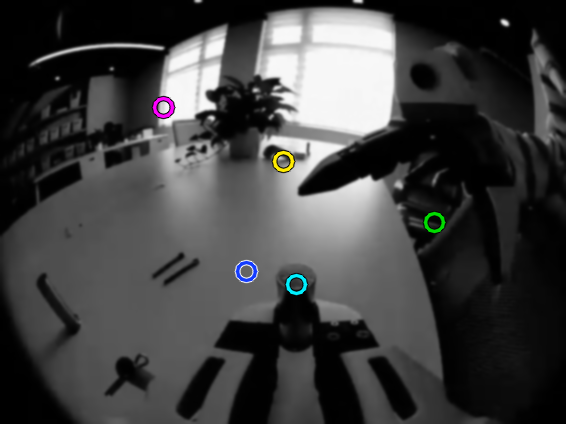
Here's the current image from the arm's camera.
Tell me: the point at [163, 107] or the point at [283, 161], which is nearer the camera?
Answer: The point at [283, 161].
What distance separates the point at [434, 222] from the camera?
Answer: 39.2 inches.
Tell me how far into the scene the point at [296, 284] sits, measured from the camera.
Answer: 3.5 inches.
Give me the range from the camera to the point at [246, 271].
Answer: 8.3 inches.
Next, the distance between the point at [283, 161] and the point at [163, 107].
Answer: 154.8 inches.
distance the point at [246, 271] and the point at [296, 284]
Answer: 5.3 inches.
